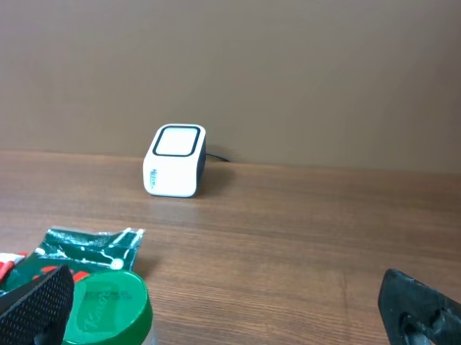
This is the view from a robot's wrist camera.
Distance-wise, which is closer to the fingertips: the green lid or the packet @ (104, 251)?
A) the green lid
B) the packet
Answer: A)
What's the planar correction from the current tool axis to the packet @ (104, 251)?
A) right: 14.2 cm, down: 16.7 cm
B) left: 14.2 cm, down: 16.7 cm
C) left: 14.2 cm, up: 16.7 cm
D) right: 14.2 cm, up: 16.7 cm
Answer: B)
